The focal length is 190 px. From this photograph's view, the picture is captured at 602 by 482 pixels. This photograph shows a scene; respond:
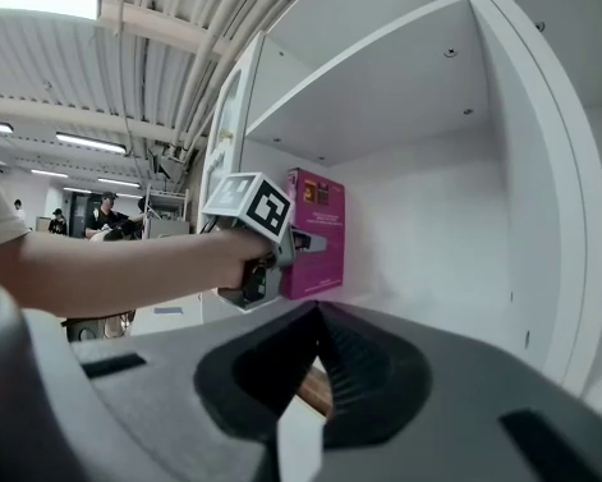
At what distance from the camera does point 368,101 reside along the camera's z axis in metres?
0.212

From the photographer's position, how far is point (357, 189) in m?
0.414

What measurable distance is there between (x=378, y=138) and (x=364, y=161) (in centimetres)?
8.5

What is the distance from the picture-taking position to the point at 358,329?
0.268 ft

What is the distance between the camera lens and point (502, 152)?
0.529ft

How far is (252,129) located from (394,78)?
0.252 meters

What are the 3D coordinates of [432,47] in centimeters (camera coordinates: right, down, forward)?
(12.7, -18.9, 10.6)

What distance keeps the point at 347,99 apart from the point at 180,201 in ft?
11.052

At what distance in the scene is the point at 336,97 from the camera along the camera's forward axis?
0.700 ft

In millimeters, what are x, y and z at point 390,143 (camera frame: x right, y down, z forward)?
(176, -190, 325)

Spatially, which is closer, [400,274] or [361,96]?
[361,96]

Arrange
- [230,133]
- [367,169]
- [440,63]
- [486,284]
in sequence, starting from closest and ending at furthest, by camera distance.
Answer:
[440,63]
[486,284]
[230,133]
[367,169]

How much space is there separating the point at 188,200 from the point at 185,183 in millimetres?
744

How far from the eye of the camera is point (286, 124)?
0.292 meters

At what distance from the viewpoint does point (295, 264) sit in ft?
1.172

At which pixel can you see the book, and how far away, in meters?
(315, 228), 0.385 meters

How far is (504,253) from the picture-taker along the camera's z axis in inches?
7.98

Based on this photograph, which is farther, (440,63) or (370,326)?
(440,63)
